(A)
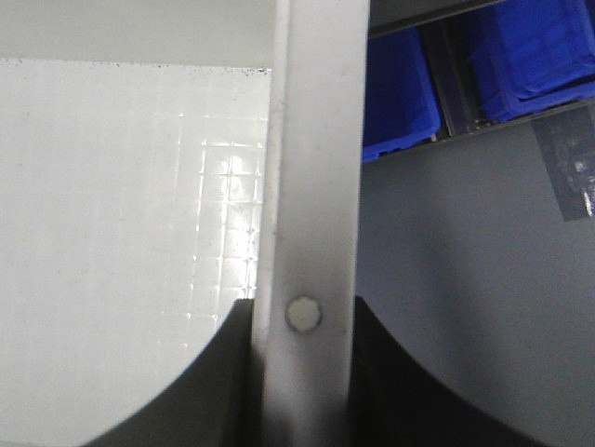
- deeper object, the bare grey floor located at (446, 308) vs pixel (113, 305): the bare grey floor located at (446, 308)
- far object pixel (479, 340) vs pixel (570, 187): pixel (570, 187)
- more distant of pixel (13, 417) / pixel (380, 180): pixel (380, 180)
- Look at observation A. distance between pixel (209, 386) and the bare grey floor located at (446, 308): 1053 millimetres
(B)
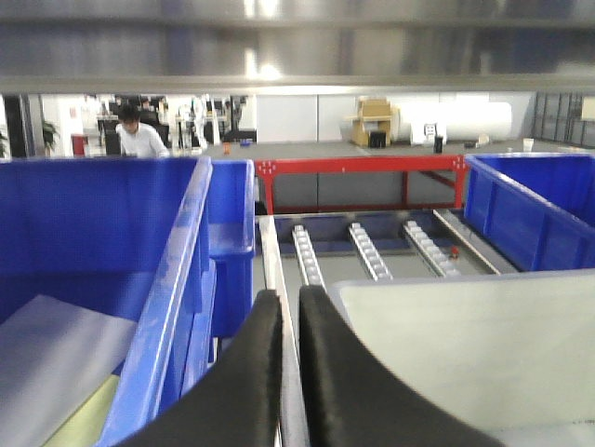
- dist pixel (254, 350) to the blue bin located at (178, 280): 229 millimetres
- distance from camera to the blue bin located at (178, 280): 305 millimetres
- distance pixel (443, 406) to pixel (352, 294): 209 millimetres
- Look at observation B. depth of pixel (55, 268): 627 millimetres
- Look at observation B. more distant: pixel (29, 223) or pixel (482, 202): pixel (482, 202)
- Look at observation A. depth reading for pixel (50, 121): 321 millimetres
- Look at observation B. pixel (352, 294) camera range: 473 millimetres
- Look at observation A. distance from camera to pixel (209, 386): 82 millimetres
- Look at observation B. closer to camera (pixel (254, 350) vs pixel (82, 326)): pixel (254, 350)
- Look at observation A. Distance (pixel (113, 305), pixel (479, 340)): 940 millimetres
